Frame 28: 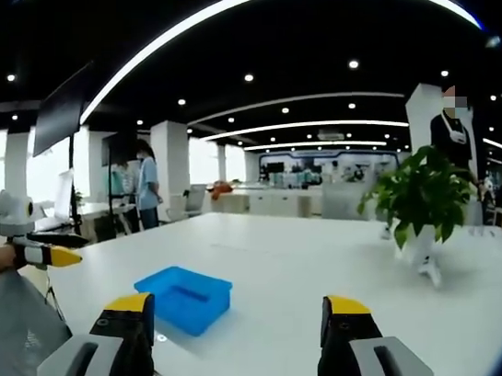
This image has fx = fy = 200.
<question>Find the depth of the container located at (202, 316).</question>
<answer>Approx. 0.24 m.</answer>
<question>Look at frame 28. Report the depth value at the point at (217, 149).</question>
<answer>Approx. 5.15 m.</answer>
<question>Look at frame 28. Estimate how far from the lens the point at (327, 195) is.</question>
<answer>Approx. 1.67 m.</answer>
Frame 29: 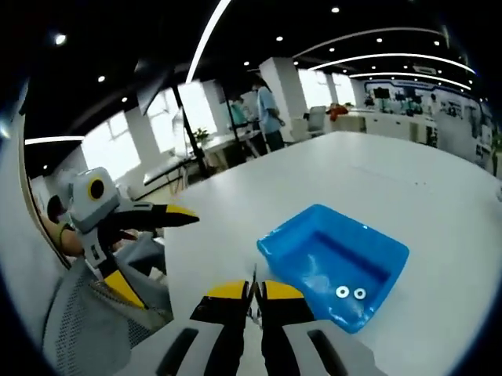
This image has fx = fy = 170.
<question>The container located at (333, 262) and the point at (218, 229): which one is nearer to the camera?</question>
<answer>The container located at (333, 262).</answer>
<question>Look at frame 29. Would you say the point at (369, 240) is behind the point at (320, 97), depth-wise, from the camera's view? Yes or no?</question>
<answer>No.</answer>
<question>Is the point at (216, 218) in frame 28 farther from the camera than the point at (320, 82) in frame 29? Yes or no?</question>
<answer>No.</answer>
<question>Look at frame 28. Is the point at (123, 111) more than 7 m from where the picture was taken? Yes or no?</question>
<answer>No.</answer>
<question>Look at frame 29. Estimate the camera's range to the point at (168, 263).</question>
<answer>Approx. 0.29 m.</answer>
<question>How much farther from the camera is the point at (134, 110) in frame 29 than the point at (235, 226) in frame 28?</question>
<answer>1.81 m.</answer>
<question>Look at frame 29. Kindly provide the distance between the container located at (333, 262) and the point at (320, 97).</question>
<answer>Approx. 5.56 m.</answer>
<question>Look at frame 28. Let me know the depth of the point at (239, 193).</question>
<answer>Approx. 3.33 m.</answer>
